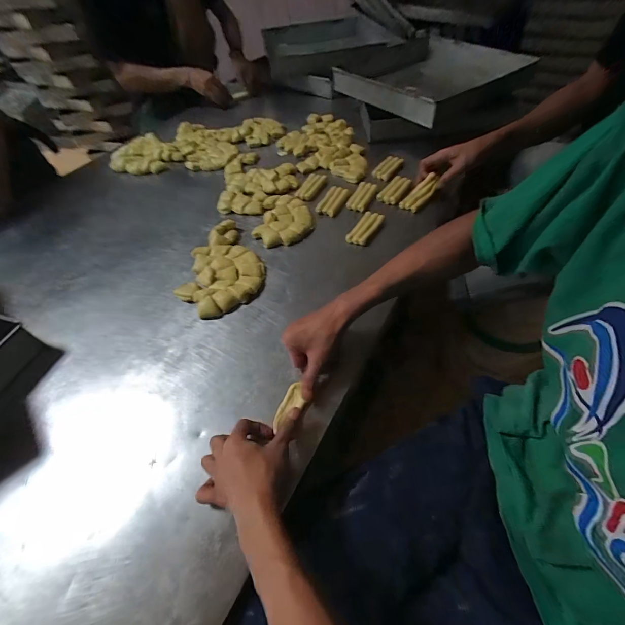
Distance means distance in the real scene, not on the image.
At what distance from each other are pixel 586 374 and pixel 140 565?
47.3cm

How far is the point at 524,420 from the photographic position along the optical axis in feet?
1.19

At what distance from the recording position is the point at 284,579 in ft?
0.80

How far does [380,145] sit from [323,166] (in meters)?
0.18

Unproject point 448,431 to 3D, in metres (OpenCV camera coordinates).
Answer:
(0.185, 0.163, 0.435)

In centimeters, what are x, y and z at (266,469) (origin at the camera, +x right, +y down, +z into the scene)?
(-4.7, 15.7, 31.9)

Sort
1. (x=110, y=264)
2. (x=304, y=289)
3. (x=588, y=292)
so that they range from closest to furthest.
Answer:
1. (x=588, y=292)
2. (x=304, y=289)
3. (x=110, y=264)

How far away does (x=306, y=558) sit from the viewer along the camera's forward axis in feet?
1.17

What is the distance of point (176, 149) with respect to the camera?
35.53 inches

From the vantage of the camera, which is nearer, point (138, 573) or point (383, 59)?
point (138, 573)

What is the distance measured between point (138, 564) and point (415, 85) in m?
1.23

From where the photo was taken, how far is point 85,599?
322mm

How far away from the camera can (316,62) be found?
1.03m

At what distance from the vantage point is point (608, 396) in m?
0.24

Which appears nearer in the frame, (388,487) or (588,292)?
(588,292)

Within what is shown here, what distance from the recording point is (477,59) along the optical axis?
965mm

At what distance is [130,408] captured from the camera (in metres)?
0.45

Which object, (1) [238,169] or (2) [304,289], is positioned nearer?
(2) [304,289]

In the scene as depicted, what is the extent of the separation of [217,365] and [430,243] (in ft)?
1.15

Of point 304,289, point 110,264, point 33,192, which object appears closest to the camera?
point 304,289

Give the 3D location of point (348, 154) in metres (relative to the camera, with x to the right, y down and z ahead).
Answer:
(0.093, -0.413, 0.831)

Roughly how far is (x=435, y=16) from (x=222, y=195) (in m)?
1.64

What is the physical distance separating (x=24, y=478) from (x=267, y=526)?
0.35 meters
